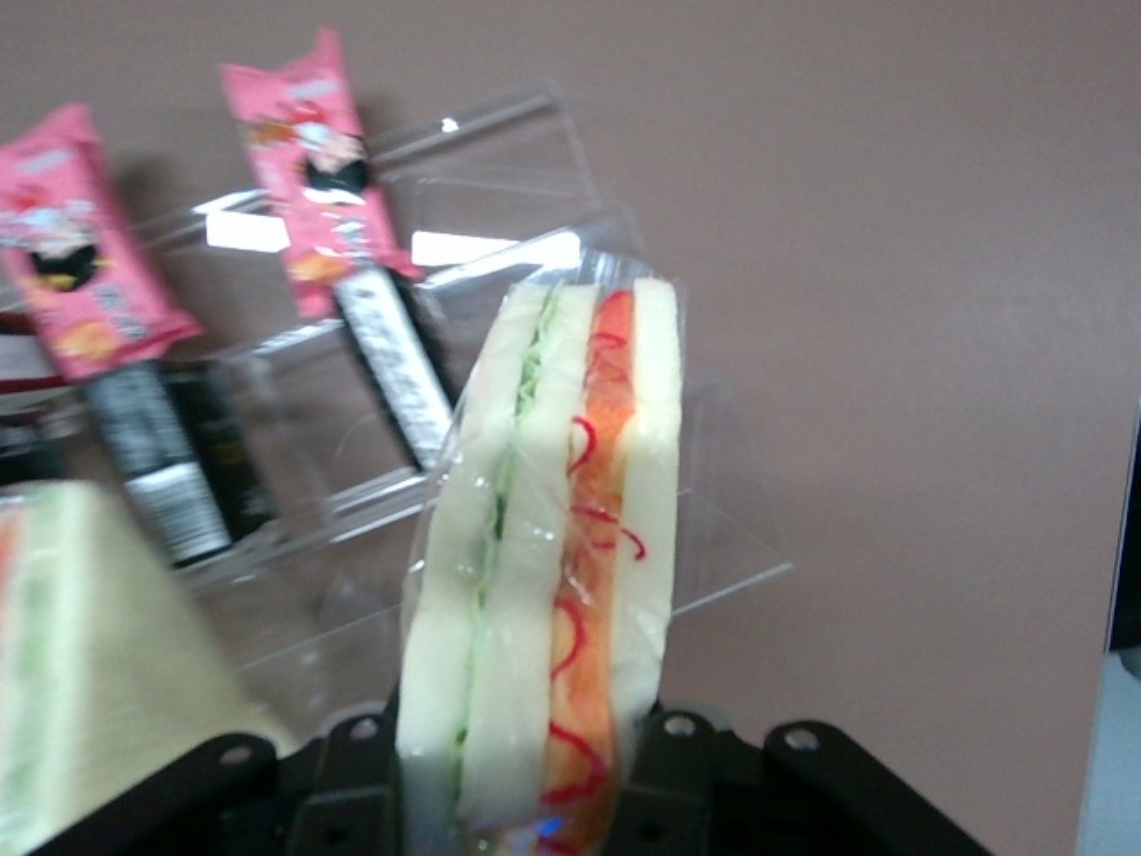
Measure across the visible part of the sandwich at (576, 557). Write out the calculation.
Physical size ≈ 4.6 cm
Opposite edges: (413, 550), (673, 562)
Apparent size = √((673 − 413)² + (562 − 550)²) = 260 px
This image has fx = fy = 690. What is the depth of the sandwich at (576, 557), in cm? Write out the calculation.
Distance = focal length × physical size ÷ apparent size = 690 × 4.6 ÷ 260 = 12.2 cm
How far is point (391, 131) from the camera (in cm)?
37.2
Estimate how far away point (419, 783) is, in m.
0.104
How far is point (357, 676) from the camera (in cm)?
39.4
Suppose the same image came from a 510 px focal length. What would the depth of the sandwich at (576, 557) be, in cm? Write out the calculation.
Distance = focal length × physical size ÷ apparent size = 510 × 4.6 ÷ 260 = 9.0 cm
